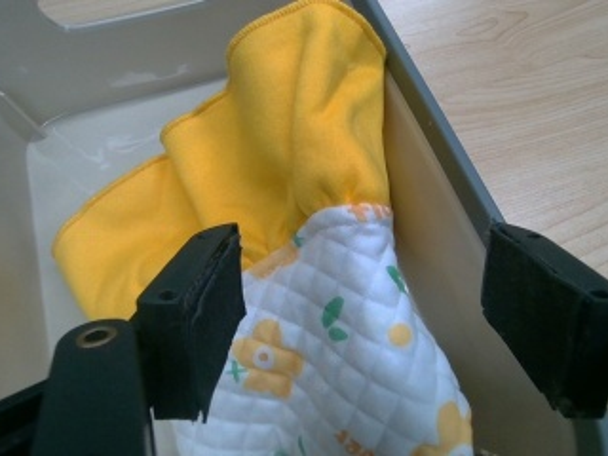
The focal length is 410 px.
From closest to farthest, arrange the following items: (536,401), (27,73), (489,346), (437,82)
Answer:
(536,401) < (489,346) < (27,73) < (437,82)

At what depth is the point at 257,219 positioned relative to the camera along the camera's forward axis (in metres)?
0.17

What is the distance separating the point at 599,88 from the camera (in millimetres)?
269

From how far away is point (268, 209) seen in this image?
0.17 metres

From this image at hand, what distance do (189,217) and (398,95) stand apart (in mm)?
103

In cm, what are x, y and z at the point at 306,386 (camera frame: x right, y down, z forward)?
(0.1, 5.6, 14.6)

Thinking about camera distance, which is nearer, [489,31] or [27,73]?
[27,73]

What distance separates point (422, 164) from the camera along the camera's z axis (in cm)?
15.9

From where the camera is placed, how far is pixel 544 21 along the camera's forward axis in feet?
0.96

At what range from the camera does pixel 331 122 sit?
134 mm

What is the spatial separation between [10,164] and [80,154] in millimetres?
33

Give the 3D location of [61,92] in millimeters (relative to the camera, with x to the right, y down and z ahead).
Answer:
(-133, -75, 231)

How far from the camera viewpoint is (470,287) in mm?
150

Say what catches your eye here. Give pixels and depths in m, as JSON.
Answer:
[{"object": "quilted cloth", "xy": [337, 333], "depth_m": 0.132}, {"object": "yellow cloth", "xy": [280, 143], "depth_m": 0.143}]

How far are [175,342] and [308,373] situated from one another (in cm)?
8.5

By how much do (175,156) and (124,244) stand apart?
0.150 feet

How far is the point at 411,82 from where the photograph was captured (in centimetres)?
15.7

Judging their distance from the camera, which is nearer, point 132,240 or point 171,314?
point 171,314
